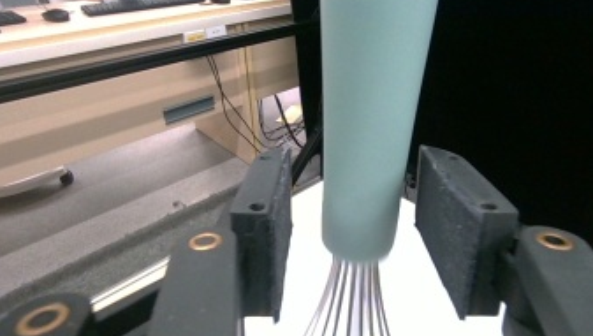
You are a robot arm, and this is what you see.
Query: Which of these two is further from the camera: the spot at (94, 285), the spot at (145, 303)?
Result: the spot at (94, 285)
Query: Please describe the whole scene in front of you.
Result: A whisk with a pale green handle and metal wires stands between two dark gripper fingers, above a bright white surface. Behind it is a light-coloured desk with a keyboard and mouse on top and cables hanging below. The floor is grey, and a large black area fills the right side of the background.
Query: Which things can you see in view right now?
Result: A whisk, gripper fingers, a desk, a keyboard, a mouse, cables and a white surface.
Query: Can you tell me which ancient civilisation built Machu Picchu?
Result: Machu Picchu was built by the Inca in the fifteenth century.
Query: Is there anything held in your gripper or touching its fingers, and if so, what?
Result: Nothing clearly held; a whisk's handle is between the fingers.
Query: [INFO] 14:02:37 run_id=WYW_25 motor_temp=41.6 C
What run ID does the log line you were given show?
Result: WYW_25
